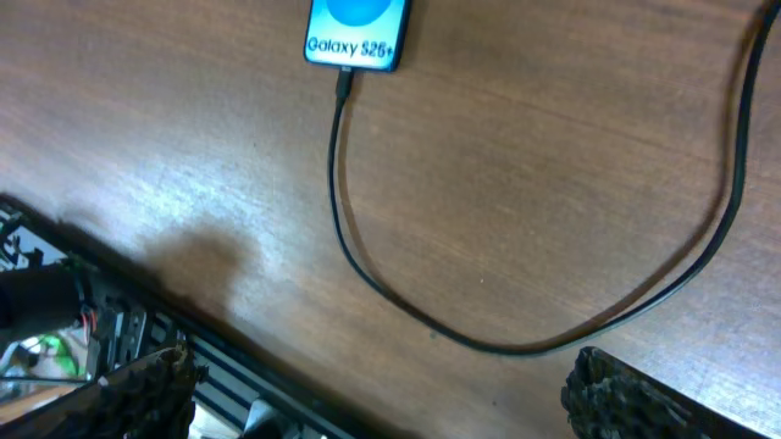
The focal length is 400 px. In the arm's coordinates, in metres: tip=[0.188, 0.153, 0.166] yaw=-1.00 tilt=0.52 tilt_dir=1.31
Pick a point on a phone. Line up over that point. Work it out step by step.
Phone: pixel (356, 29)
Going straight down, the gripper lands at: (486, 258)
Offset right in the picture ~ -0.089 m
Offset up in the picture ~ 0.156 m
Picture right, in the arm's axes = (cos(yaw), sin(yaw)) = (cos(-1.00), sin(-1.00)) = (0.540, -0.841)
Picture up, in the arm's axes = (-sin(yaw), cos(yaw)) = (0.841, 0.540)
Move = offset right * picture right + offset up * picture up = -0.089 * (0.540, -0.841) + 0.156 * (0.841, 0.540) = (0.083, 0.159) m
New position = tip + move = (0.188, 0.153) + (0.083, 0.159) = (0.271, 0.312) m
Distance to move = sqrt(0.083**2 + 0.159**2) = 0.179 m
Lined up already (within 0.02 m)? 0.179 >= 0.02, so no
